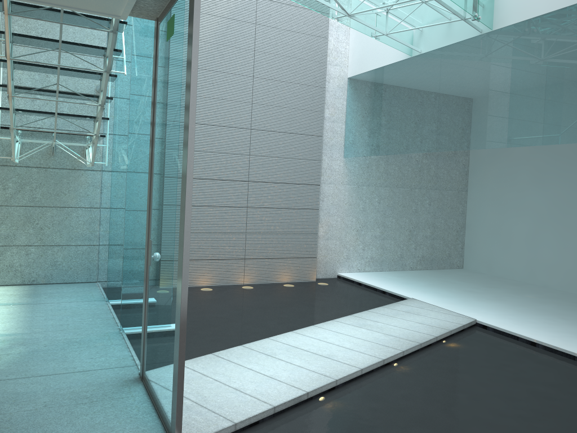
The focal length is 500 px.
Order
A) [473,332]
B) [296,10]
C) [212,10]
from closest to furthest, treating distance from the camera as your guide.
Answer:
[473,332], [212,10], [296,10]

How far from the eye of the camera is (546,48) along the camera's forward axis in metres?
4.05

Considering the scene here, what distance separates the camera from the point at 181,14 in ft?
7.55

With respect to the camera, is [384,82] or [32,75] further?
[384,82]

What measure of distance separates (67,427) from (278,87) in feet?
15.1

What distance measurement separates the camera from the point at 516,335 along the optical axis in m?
4.21

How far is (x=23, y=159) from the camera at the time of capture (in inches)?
200

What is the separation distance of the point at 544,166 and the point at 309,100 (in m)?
3.24

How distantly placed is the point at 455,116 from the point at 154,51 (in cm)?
321

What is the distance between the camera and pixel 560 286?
633 cm

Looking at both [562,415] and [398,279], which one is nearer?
[562,415]

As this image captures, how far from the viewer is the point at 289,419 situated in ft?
8.41

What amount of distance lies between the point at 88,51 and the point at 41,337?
210 centimetres

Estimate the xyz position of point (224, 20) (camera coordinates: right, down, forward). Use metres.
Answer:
(-0.74, -2.06, 5.76)

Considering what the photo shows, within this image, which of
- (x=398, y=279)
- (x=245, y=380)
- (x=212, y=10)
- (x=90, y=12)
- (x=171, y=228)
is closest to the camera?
(x=171, y=228)

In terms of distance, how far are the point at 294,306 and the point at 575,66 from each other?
3.21 m

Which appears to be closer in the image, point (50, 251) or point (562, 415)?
point (562, 415)

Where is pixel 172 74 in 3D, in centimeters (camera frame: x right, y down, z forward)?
(-57, -61, 243)

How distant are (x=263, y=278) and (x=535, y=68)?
3.69 meters

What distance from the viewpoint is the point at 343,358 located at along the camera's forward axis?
11.0 feet

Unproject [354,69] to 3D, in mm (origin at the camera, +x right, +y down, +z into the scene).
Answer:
(873, -1714, 6584)

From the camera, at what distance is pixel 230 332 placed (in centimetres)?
402

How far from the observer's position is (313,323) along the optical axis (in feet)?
14.5
